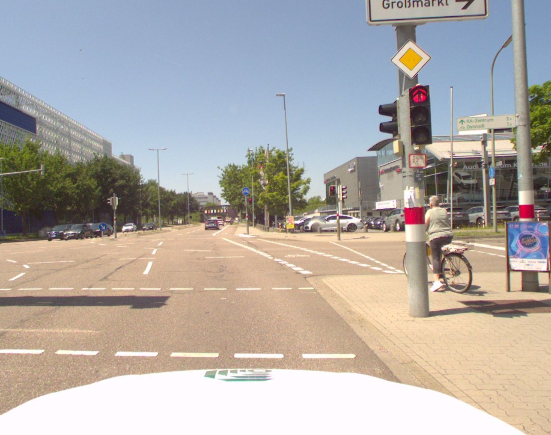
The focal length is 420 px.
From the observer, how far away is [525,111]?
24005 mm

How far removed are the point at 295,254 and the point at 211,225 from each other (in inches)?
1618

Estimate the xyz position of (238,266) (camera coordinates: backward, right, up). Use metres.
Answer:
(-11.97, -1.09, -1.40)

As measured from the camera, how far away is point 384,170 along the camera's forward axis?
62527mm

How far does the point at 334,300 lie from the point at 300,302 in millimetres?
613

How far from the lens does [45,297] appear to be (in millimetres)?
7443

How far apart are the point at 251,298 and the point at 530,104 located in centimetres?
2211

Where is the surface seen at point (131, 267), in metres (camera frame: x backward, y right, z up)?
(-12.12, -4.36, -1.48)

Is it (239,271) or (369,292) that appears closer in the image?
(369,292)

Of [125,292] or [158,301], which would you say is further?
[125,292]

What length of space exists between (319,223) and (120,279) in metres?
24.4

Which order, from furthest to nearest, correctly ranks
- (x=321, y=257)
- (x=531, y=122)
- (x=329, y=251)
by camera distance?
1. (x=531, y=122)
2. (x=329, y=251)
3. (x=321, y=257)

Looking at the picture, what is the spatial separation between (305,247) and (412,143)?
39.5 meters

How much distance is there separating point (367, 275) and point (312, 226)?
75.0 ft

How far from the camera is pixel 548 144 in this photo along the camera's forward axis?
22.1 m

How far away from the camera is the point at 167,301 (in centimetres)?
717

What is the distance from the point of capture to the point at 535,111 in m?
22.2

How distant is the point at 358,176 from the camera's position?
7674 centimetres

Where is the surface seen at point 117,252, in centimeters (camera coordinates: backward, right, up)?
(-1800, -710, -153)

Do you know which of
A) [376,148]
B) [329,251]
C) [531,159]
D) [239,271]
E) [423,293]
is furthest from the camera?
[376,148]

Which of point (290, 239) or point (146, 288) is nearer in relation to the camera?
point (146, 288)

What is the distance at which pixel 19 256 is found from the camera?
54.7ft

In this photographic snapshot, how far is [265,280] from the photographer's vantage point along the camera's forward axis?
9391mm
